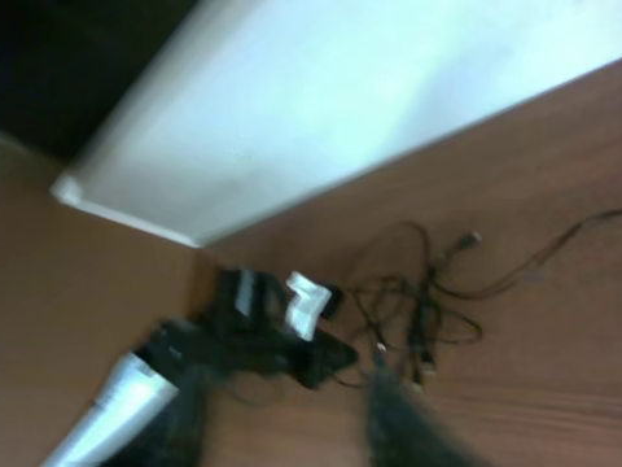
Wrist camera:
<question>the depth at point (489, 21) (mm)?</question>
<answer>498 millimeters, roughly.</answer>
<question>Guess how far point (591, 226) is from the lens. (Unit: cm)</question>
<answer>About 48.3 centimeters from the camera.</answer>
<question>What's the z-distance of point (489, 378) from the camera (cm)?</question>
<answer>Depth: 51.1 centimeters.</answer>
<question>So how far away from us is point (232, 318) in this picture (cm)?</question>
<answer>It's about 47.4 centimeters away.</answer>
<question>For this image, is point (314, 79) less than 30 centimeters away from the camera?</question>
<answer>no</answer>
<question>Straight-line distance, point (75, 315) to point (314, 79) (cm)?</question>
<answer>They're about 80.3 centimeters apart.</answer>
